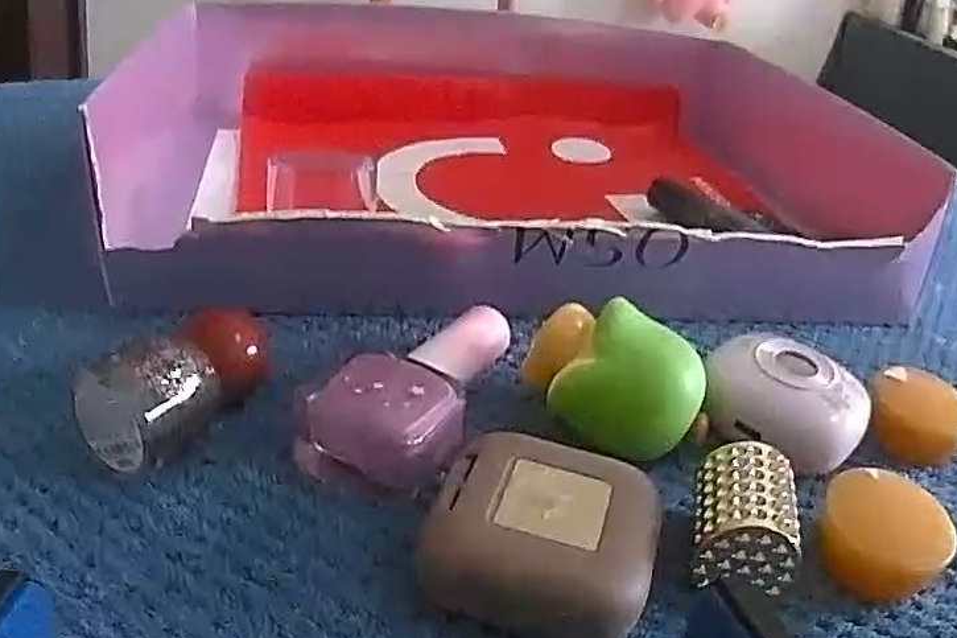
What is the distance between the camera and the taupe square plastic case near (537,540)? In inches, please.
6.2 in.
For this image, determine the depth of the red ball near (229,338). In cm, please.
21.1 cm.
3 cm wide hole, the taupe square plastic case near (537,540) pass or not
No.
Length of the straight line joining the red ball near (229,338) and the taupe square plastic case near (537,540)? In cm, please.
9.7 cm.
